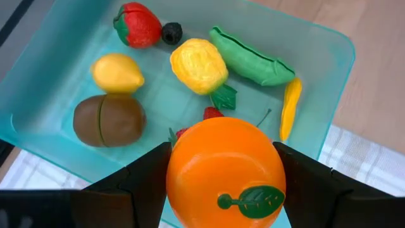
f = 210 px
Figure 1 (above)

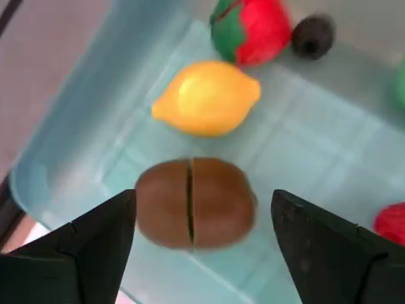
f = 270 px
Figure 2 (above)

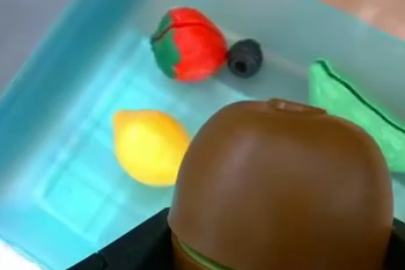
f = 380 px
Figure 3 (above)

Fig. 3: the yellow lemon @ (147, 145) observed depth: 20.9 centimetres
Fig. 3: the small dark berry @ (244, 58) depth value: 24.0 centimetres
